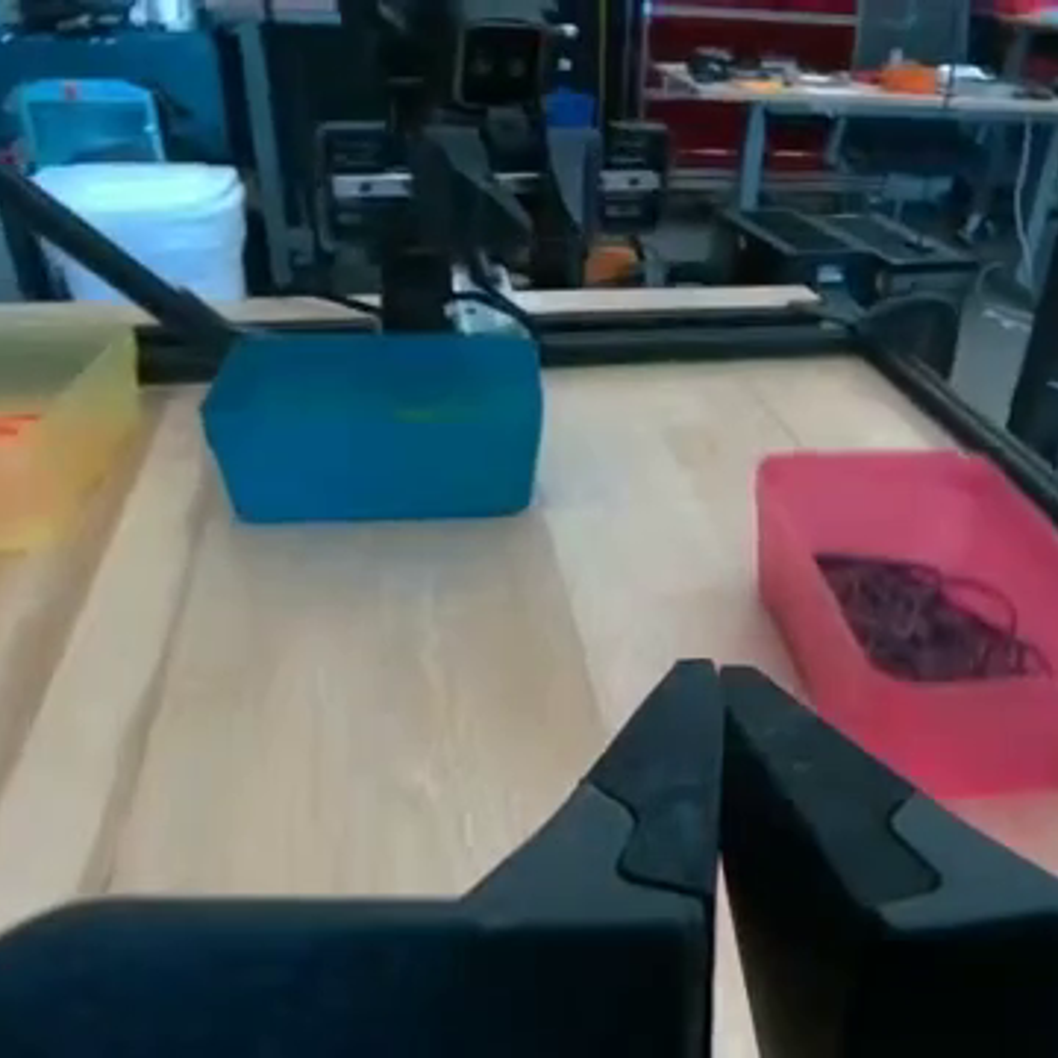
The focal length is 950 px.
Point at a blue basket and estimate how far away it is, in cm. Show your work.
Location: (365, 424)
Opposite edges: (207, 429), (539, 429)
Size in the image = 539 - 207 = 332 px
Real size ≈ 17.4 cm
Distance = focal length * real size / size in the image = 950 * 17.4 / 332 = 49.8 cm
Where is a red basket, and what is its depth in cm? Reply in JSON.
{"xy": [1018, 733], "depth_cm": 36.8}
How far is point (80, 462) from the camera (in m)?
0.532
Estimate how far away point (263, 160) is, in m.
2.378
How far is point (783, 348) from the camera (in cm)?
79.2
